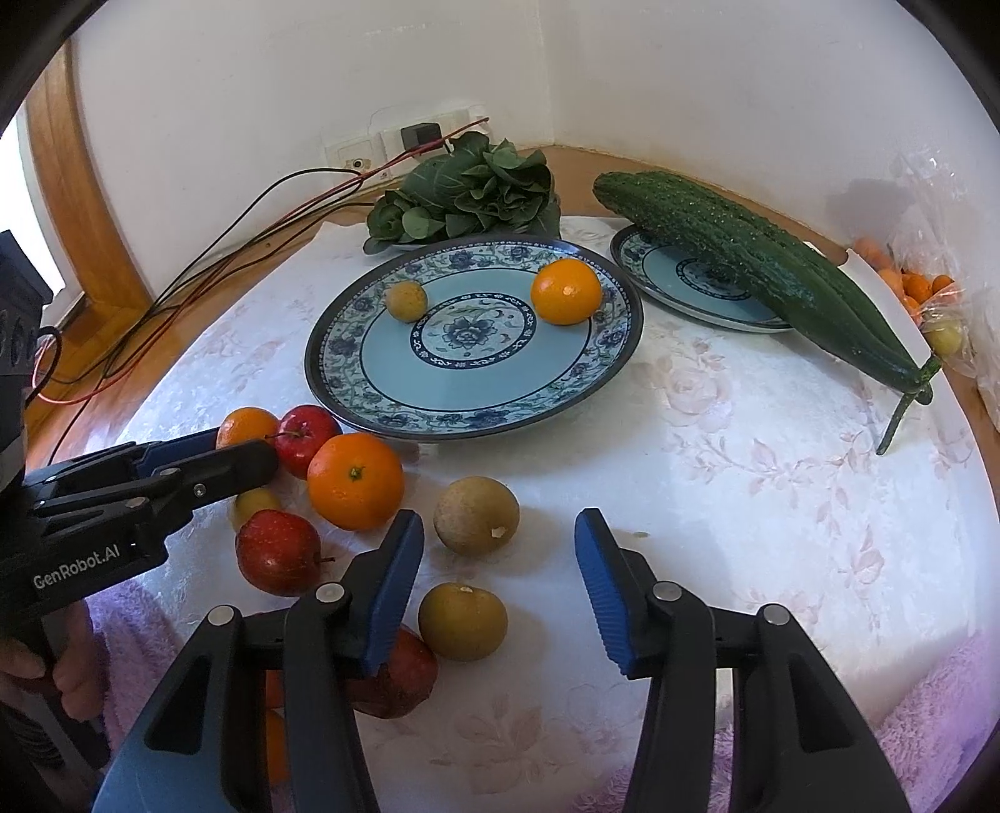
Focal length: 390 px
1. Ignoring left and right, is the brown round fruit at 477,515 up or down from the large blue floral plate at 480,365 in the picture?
Down
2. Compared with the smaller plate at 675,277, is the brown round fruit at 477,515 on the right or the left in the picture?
Left
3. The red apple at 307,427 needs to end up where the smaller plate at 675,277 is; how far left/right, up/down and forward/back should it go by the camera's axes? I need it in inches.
7.4 inches right, then 3.7 inches up, then 3.2 inches forward
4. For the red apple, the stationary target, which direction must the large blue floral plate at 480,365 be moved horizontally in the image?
Left
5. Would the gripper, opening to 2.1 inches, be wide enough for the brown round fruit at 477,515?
Yes
